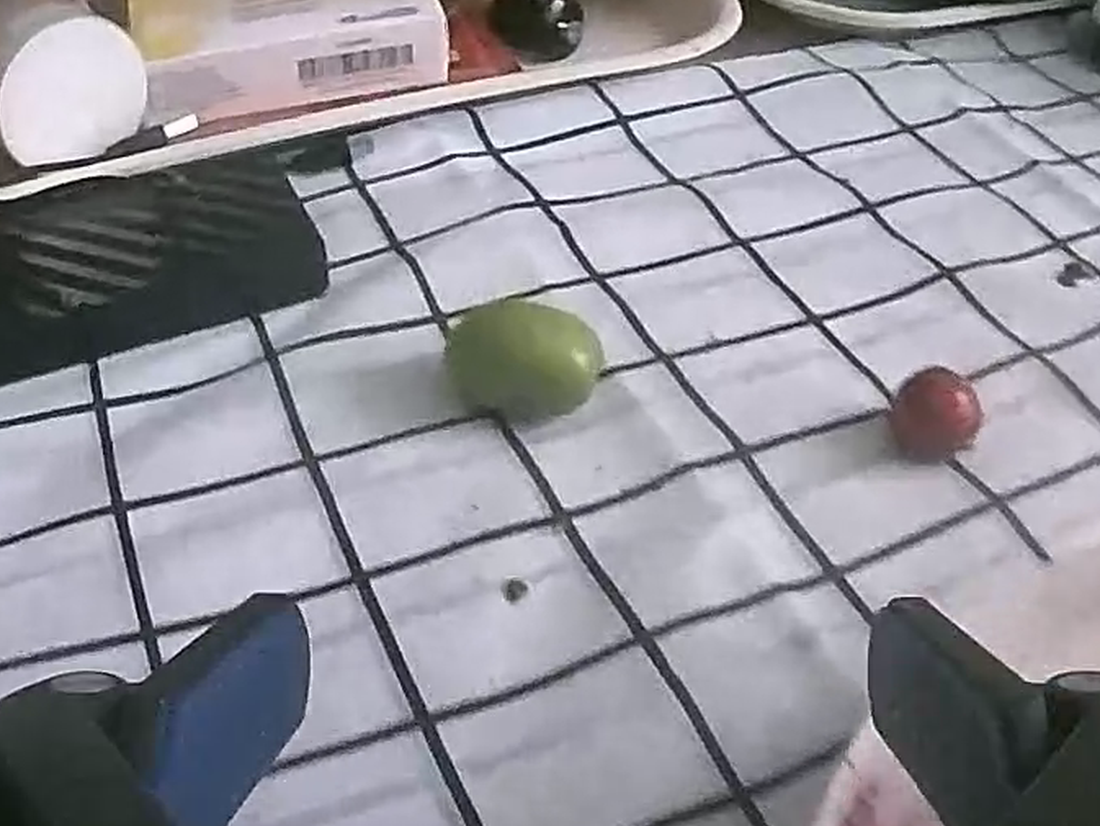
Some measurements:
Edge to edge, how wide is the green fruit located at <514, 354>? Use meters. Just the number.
0.036
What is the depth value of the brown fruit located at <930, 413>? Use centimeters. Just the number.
27.6
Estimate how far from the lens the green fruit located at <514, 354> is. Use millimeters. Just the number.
280
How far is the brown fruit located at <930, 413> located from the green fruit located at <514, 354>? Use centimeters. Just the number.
9.8
